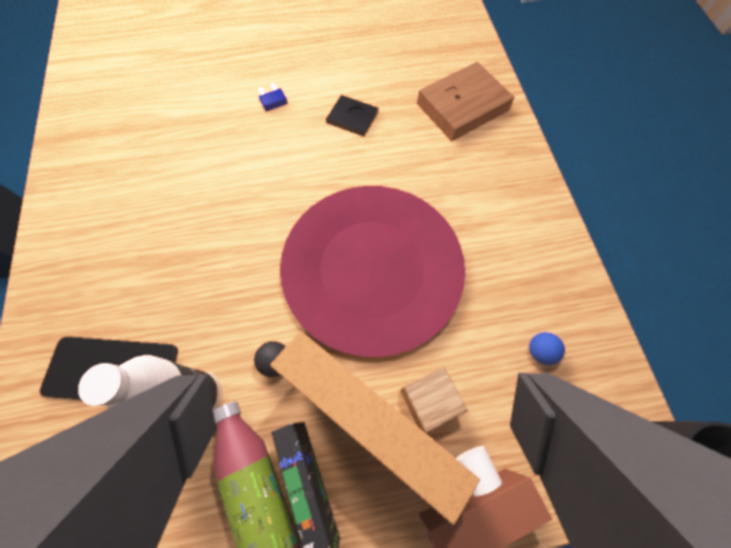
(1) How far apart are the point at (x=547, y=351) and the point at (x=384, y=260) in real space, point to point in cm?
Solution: 23
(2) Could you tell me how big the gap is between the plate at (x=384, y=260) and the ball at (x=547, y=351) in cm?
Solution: 10
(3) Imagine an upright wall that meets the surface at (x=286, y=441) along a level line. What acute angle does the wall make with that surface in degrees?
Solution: 90
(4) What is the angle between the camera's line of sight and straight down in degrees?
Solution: 21
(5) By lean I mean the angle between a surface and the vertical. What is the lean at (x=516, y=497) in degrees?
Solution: 90
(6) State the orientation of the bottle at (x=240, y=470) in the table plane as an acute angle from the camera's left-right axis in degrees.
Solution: 64
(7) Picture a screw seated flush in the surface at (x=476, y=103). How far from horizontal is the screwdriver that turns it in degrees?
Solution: 90
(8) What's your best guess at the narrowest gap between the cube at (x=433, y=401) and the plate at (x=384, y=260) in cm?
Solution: 4
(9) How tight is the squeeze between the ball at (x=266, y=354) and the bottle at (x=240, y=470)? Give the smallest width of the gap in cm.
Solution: 4
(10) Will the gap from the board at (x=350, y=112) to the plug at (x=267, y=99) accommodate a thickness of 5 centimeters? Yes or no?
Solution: yes
